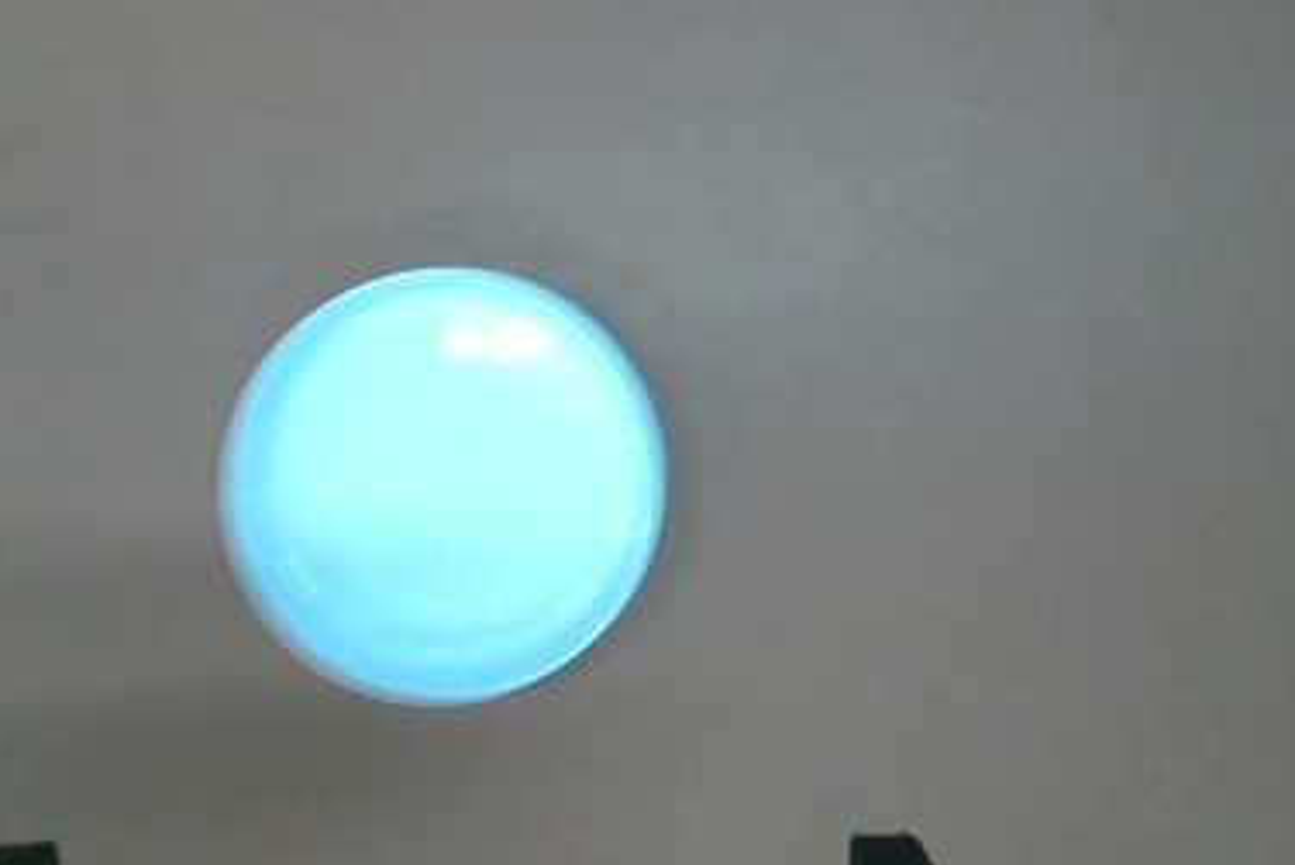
How broad is the plate at 442,480? Use a full sentence.
Answer:
The width across the plate at 442,480 works out to 0.193 m.
what is distance of the plate at 442,480 to the camera
Use a full sentence.
Answer:
The estimated depth of the plate at 442,480 from the camera is 0.583 m.
